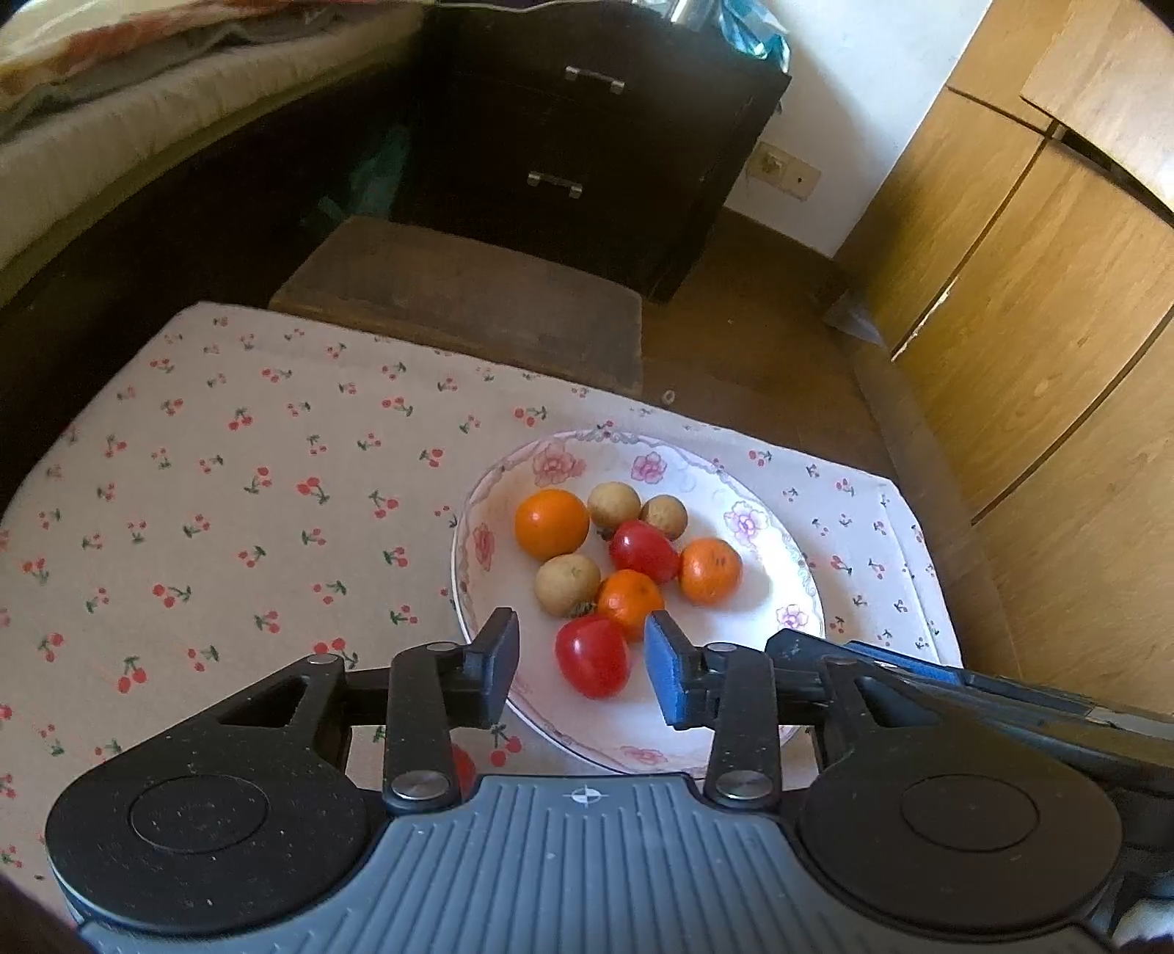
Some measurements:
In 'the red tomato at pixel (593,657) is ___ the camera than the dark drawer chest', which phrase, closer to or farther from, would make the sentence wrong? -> Farther from
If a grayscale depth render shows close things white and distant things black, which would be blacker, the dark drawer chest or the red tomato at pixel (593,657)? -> The dark drawer chest
